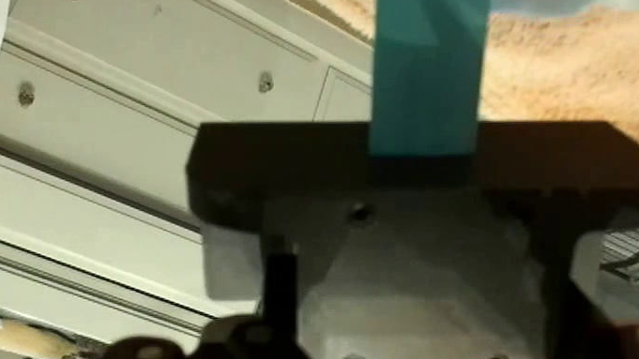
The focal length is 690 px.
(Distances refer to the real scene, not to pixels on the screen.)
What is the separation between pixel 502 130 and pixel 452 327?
0.150 ft

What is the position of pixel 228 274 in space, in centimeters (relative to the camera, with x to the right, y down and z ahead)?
(-2.0, 2.1, 15.2)

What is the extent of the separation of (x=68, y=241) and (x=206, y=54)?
1.635ft

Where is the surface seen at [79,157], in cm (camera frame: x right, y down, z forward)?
(-45.1, -4.0, 127.2)

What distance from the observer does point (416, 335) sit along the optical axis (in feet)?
0.497

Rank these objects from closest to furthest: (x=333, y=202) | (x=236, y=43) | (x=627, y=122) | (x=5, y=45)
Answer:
(x=333, y=202)
(x=627, y=122)
(x=5, y=45)
(x=236, y=43)

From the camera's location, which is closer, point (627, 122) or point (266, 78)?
point (627, 122)

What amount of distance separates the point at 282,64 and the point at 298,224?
1.420 m

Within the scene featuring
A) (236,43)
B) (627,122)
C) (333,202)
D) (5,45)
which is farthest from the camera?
(236,43)

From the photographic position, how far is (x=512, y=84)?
304 millimetres

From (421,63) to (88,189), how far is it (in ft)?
3.898

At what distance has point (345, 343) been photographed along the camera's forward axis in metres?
0.152

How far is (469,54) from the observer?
0.139 meters

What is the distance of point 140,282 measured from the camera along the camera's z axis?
123.4 cm

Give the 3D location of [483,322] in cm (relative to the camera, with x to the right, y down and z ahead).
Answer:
(3.6, 3.1, 15.0)

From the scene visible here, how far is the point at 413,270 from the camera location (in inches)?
5.68

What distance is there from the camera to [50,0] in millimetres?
1334

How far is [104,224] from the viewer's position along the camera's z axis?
122.5 cm

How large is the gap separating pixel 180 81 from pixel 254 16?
240mm

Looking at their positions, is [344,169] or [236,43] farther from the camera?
[236,43]

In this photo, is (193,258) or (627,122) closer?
(627,122)

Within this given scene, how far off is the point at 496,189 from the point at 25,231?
45.93 inches

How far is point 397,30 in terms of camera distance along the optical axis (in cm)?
13.6
